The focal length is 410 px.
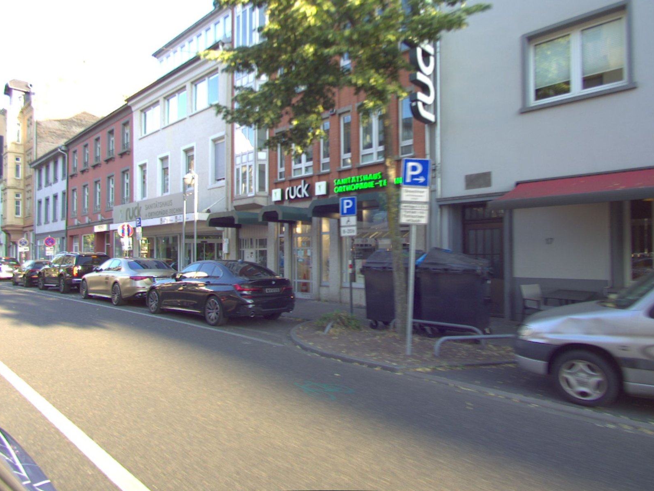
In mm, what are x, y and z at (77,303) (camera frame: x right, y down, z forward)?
(-8288, 1873, 13679)

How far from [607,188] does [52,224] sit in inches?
1501

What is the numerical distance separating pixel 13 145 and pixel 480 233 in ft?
153

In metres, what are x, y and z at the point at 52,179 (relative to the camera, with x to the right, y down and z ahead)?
(-22.57, -5.24, 33.87)

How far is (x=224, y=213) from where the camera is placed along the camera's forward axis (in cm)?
1427

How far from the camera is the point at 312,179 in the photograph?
13220 millimetres

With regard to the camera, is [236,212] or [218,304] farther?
[236,212]

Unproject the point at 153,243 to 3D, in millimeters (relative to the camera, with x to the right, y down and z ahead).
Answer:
(-8763, -86, 20715)

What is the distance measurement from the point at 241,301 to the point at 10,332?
4.33 meters

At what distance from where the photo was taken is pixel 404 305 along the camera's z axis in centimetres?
798

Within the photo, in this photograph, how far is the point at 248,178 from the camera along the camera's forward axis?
49.3 ft

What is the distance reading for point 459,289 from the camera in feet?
23.4

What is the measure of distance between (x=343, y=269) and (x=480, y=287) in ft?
19.6

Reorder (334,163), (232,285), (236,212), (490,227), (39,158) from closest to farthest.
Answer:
(232,285) → (490,227) → (334,163) → (236,212) → (39,158)

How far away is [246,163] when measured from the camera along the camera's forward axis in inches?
596

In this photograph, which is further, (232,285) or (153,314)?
(153,314)

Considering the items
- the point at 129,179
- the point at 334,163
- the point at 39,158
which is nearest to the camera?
the point at 334,163

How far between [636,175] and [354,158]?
6986 mm

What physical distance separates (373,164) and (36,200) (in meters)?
37.3

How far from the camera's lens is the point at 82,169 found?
95.3ft

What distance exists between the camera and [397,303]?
26.3 feet

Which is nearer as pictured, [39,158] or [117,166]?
[117,166]

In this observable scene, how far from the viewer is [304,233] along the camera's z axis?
15.6 meters
